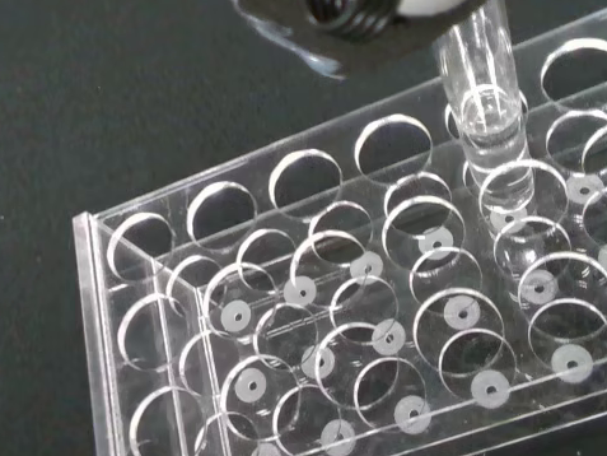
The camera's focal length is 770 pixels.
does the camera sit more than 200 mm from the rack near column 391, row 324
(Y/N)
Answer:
Y
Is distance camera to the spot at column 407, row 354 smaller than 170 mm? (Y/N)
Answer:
N
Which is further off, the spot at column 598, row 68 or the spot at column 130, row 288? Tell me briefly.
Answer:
That would be the spot at column 598, row 68.
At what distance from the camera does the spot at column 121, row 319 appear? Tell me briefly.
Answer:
Somewhere near 214 mm.
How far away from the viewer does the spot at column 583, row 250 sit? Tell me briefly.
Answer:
Estimated at 238 mm.
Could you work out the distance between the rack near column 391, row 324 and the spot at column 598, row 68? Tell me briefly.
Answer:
110 mm
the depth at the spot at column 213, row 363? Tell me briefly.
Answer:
259 mm, roughly.
